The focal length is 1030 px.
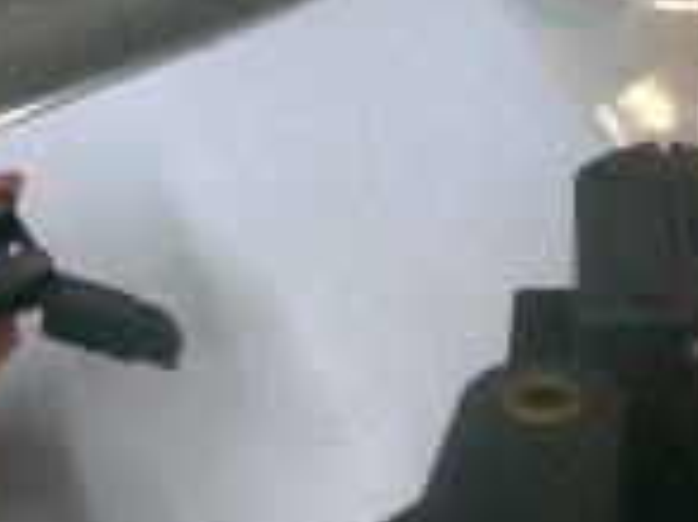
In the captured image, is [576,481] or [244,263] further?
[244,263]

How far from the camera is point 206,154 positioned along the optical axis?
1.465 ft

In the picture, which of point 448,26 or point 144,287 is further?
point 448,26

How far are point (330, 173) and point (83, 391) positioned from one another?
12.3cm

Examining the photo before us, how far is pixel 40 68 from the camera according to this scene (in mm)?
1413

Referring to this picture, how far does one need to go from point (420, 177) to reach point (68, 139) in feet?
0.50

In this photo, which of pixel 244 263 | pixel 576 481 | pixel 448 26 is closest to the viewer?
pixel 576 481

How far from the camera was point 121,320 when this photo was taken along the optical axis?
314mm

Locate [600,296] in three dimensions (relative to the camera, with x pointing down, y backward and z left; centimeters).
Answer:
(0.3, -8.3, -2.1)

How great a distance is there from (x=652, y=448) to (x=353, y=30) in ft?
1.33

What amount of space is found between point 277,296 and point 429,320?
0.06 m

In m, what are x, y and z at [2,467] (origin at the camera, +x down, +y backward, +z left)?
(0.070, -0.392, 0.116)

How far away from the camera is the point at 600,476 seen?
0.07 meters

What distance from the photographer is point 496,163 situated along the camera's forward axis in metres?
0.42

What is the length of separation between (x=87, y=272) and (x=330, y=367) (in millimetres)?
107

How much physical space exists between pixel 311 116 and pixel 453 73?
6.3 centimetres

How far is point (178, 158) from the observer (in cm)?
44.8

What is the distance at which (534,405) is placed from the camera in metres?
0.07

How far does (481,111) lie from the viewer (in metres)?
0.43

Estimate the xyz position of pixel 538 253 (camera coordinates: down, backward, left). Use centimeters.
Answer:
(-0.3, -39.2, -7.4)

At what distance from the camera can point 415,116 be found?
436 millimetres

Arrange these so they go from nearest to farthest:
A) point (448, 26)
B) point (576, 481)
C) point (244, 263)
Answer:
point (576, 481) → point (244, 263) → point (448, 26)
